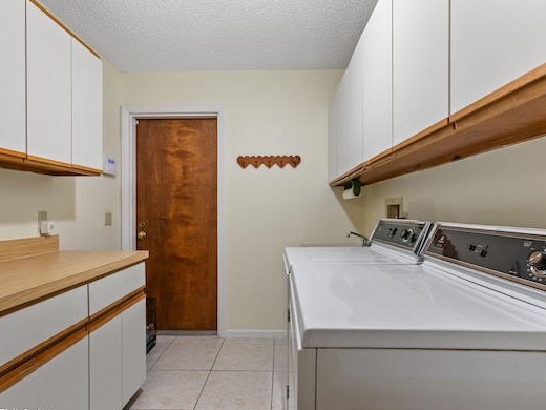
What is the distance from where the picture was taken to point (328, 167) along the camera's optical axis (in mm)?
2783

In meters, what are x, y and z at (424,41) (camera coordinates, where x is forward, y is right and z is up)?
(0.99, 0.48, 0.52)

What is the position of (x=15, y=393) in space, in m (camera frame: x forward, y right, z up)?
(0.95, -0.81, -0.59)

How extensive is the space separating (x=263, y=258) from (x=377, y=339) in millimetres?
2265

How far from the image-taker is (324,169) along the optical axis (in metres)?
2.80

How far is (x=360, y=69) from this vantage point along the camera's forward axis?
1694 mm

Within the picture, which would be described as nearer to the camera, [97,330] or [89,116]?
[97,330]

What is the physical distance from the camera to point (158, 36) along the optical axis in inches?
89.1

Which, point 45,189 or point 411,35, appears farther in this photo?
point 45,189

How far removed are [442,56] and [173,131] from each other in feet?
8.14

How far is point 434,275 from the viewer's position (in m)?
1.02

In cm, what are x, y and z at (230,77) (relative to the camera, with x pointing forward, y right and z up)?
(282, -39, 116)

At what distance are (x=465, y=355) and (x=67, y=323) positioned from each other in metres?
1.34

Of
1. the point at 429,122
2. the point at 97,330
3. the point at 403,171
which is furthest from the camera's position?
the point at 403,171

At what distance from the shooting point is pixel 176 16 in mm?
2034

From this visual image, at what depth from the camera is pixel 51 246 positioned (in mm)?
1925

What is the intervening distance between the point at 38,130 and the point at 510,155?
199 cm

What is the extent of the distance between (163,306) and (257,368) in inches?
45.7

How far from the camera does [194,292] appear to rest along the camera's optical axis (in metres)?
2.89

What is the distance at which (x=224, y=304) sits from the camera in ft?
9.19

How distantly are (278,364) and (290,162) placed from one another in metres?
1.66

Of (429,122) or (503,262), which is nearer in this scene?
(503,262)

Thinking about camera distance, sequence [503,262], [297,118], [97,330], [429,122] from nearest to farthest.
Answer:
1. [503,262]
2. [429,122]
3. [97,330]
4. [297,118]
